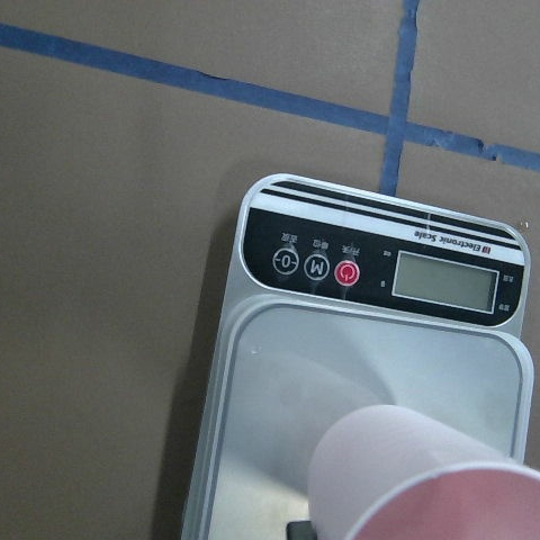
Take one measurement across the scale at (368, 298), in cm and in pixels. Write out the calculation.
Actual span ≈ 14.8 cm
Edges: (214, 353), (529, 410)
Apparent span = √((529 - 214)² + (410 - 353)²) = 320 px
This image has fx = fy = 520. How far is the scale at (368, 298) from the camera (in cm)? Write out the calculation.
Distance = focal length · actual span / apparent span = 520 · 14.8 / 320 = 24.1 cm
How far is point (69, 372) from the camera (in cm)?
22.4
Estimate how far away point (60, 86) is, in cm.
22.5
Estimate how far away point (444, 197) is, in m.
0.270
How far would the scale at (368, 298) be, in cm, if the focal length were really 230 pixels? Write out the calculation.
Distance = focal length · actual span / apparent span = 230 · 14.8 / 320 = 10.6 cm
